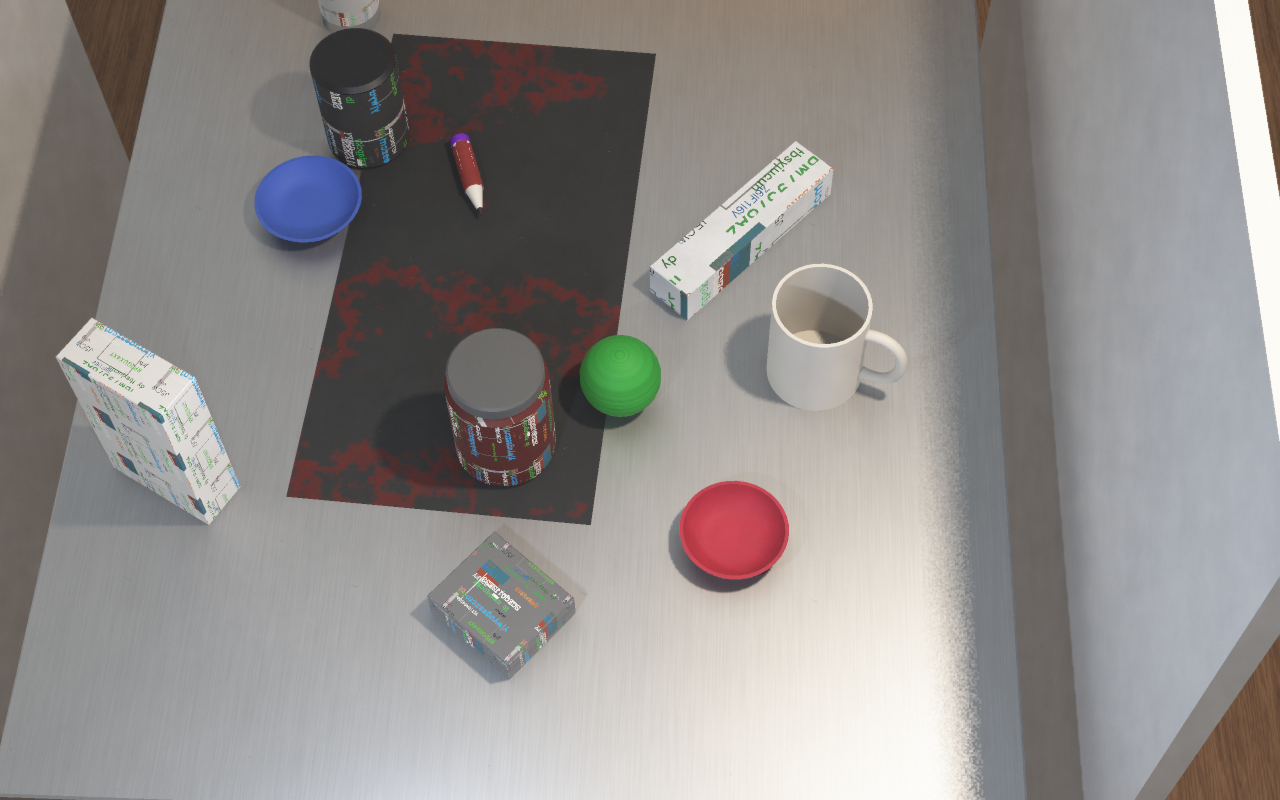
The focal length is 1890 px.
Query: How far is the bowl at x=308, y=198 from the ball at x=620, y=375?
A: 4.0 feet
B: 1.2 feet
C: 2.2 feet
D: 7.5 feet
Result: B: 1.2 feet
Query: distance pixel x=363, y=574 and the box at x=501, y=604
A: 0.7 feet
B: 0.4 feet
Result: B: 0.4 feet
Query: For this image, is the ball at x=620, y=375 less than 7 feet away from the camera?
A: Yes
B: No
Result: A: Yes
